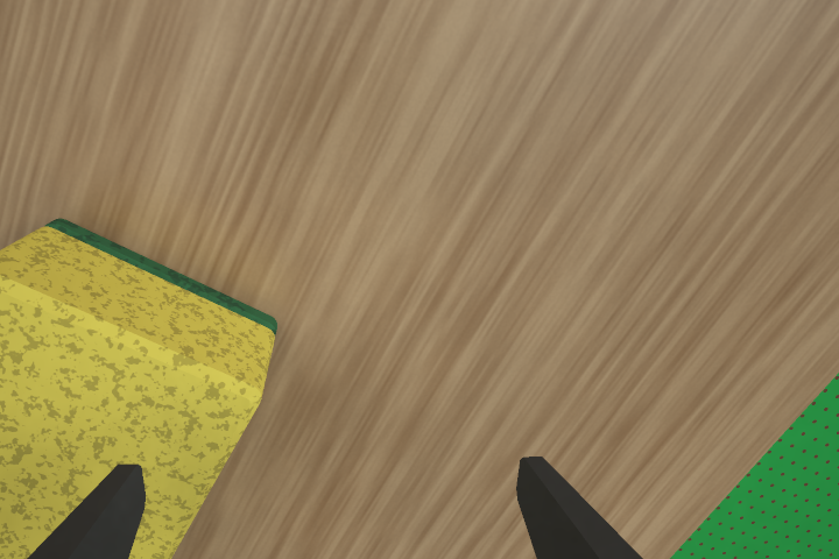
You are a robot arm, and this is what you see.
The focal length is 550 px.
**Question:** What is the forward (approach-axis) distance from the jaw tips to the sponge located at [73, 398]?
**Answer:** Approximately 2.4 cm.

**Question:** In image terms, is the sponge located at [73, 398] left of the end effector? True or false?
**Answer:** True.

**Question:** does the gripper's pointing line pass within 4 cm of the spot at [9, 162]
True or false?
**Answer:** False.

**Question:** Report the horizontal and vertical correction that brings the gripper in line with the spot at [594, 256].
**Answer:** 6.8 cm right; 1.8 cm up.

